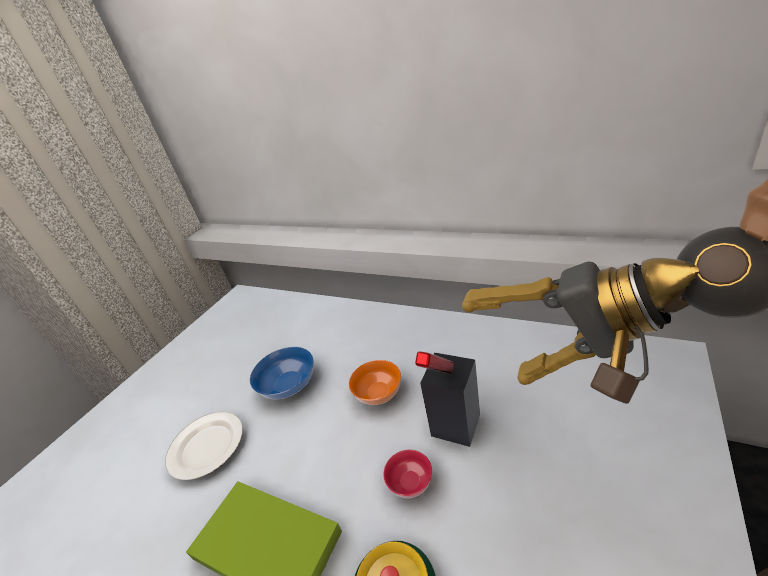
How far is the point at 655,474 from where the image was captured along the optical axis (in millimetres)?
765

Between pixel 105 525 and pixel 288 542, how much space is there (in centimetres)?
45.9

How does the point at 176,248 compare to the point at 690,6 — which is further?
the point at 176,248

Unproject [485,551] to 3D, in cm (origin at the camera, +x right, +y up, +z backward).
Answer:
(17.8, -46.3, -71.4)

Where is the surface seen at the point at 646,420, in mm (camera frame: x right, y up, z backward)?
(554, -279, -857)

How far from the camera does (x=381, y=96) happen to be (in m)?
1.31

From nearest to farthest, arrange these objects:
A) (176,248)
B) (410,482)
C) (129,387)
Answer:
(410,482) < (129,387) < (176,248)

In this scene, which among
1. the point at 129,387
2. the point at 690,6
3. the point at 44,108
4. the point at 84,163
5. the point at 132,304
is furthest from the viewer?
the point at 132,304

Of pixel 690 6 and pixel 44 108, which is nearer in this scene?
pixel 690 6

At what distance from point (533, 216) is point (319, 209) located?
848mm

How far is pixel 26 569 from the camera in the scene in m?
0.85

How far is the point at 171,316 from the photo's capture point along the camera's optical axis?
191.3 cm

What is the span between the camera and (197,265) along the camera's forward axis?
201.4 cm

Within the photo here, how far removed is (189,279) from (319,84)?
3.770 ft

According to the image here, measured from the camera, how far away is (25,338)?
71.34 inches

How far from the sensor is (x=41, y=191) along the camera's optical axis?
1.42 metres

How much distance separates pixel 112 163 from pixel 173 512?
1.37 meters

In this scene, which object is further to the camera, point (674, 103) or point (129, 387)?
point (129, 387)

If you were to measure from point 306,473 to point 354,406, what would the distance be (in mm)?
197

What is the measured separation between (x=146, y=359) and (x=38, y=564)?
1.06 metres

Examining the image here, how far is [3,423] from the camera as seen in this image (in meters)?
1.77

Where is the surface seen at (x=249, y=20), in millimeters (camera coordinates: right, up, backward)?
(-445, 886, -1346)

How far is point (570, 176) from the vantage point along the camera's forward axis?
1.21 meters
